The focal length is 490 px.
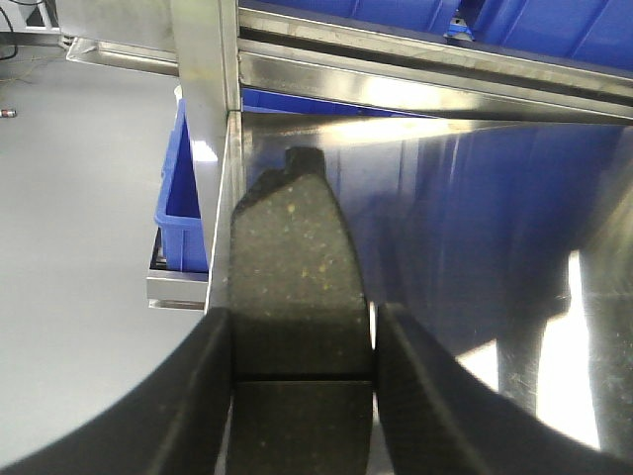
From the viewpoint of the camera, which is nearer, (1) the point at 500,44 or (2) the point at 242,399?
(2) the point at 242,399

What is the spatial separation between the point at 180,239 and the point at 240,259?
773 mm

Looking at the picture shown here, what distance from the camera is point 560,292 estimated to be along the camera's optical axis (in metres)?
0.425

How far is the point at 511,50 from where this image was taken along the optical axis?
0.609 m

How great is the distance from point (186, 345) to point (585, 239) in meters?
0.476

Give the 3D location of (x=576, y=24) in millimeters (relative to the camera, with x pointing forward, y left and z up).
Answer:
(618, -342, 242)

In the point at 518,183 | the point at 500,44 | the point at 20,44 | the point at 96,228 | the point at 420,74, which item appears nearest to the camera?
the point at 518,183

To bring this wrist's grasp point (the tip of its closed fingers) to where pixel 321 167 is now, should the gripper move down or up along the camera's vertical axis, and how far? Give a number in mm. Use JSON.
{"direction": "up", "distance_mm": 43}

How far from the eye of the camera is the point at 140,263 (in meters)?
1.364

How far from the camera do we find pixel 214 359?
94 mm

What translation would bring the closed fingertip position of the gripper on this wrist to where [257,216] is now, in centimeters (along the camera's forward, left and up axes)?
(0.1, 1.2, 3.0)

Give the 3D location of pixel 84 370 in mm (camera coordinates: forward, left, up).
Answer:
(1157, 519, -364)

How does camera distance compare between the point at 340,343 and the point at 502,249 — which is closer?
the point at 340,343

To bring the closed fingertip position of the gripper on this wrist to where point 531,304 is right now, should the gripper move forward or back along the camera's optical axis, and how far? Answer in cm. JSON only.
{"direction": "forward", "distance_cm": 29.4}

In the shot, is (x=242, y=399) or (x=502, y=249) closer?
(x=242, y=399)

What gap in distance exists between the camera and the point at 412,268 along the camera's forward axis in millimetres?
432

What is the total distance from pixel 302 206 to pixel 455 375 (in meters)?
0.055

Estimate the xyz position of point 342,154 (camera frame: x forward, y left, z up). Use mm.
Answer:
(530, -41, 67)

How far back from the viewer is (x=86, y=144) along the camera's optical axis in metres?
1.674

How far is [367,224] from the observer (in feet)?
1.523

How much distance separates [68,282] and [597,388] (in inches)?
50.03

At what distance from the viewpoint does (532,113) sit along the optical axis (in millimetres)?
609

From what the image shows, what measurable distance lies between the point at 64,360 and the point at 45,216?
491mm

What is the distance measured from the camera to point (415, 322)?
0.106 metres

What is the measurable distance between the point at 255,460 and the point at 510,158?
511mm

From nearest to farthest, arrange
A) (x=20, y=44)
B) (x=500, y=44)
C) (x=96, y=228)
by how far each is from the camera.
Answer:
1. (x=500, y=44)
2. (x=96, y=228)
3. (x=20, y=44)

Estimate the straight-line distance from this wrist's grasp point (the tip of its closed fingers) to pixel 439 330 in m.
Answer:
0.297
